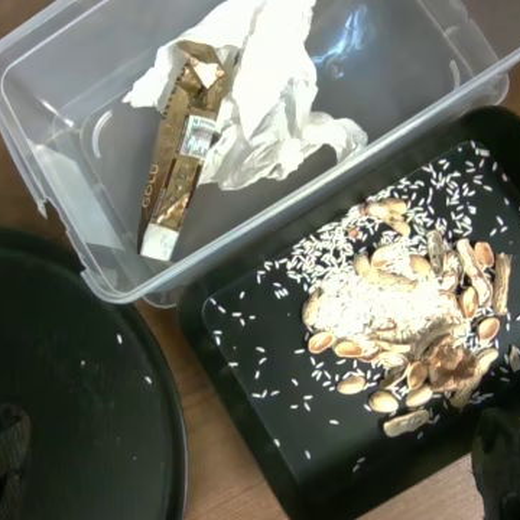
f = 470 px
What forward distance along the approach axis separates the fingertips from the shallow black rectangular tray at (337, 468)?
approx. 0.173 m
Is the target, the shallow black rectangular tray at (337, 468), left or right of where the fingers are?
right
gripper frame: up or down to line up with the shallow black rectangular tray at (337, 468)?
down
